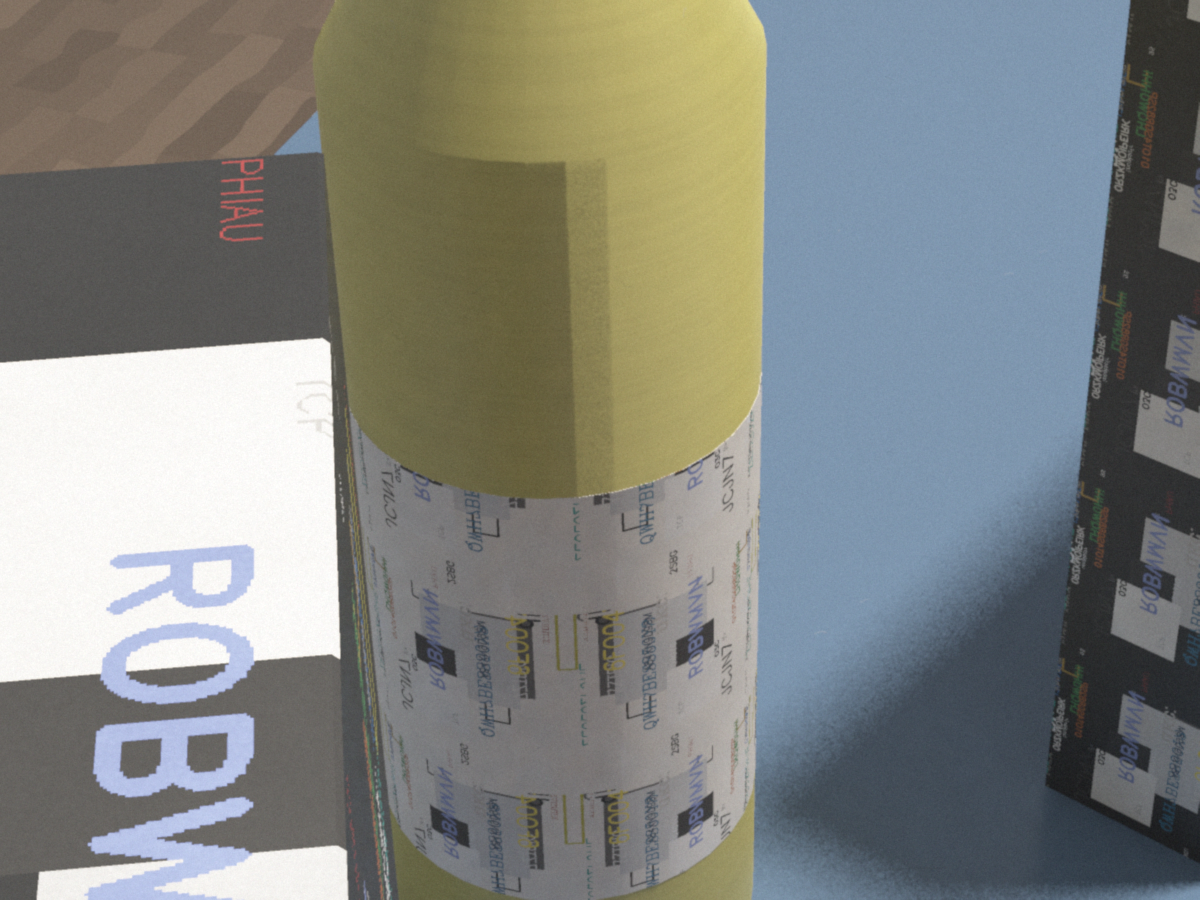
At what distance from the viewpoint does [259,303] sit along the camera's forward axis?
32.1 centimetres

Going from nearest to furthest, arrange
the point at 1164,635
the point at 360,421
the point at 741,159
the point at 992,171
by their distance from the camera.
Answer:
the point at 741,159, the point at 360,421, the point at 1164,635, the point at 992,171

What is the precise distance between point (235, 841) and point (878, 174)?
2.270ft

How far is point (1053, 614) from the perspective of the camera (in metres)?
0.72

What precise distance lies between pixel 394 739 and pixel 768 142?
0.40m

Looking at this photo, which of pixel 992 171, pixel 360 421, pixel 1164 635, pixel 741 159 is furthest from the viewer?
pixel 992 171

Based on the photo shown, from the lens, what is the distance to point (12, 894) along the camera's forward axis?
0.798 feet

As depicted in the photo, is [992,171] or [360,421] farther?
[992,171]

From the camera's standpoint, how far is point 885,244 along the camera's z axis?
0.88 m

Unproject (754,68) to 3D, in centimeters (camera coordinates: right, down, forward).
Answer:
(2.9, -7.2, 49.7)

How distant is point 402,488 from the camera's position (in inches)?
21.05

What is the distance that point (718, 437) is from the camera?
0.53 m

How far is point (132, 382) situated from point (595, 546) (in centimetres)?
22.9

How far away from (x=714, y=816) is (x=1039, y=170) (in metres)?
0.39

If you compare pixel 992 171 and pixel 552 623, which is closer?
pixel 552 623

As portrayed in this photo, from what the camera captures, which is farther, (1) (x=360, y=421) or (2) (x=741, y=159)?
(1) (x=360, y=421)

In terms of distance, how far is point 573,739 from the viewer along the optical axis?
0.56 meters

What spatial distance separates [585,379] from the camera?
504mm

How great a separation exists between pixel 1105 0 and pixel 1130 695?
450 mm

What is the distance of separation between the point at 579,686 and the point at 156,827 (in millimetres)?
304

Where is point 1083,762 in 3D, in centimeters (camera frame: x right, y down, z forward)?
(12.1, 7.8, 65.7)

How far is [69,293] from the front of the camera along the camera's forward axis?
1.064 ft

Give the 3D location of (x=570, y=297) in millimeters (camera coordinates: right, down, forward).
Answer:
(-6, -29, 492)
